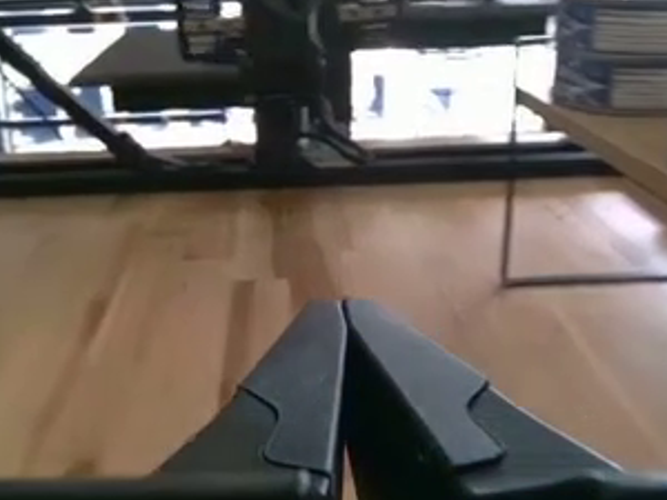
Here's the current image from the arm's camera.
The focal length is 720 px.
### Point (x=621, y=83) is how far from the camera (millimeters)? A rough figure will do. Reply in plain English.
In camera coordinates, point (x=621, y=83) has a depth of 404 millimetres.

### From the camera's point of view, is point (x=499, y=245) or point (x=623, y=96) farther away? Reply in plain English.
Between point (x=623, y=96) and point (x=499, y=245), the greater distance from the camera belongs to point (x=499, y=245).

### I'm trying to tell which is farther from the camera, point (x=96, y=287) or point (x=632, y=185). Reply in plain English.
In terms of distance to the camera, between point (x=96, y=287) and point (x=632, y=185) the larger belongs to point (x=632, y=185).

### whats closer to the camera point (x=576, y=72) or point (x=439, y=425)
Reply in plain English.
Measured from the camera, the closer of point (x=576, y=72) and point (x=439, y=425) is point (x=439, y=425).

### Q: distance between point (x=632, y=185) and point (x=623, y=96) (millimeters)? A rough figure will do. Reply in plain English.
A straight line from point (x=632, y=185) to point (x=623, y=96) would be 372 millimetres long.

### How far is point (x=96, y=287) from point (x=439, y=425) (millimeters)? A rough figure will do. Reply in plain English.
The distance separating point (x=96, y=287) and point (x=439, y=425) is roughly 512 millimetres.

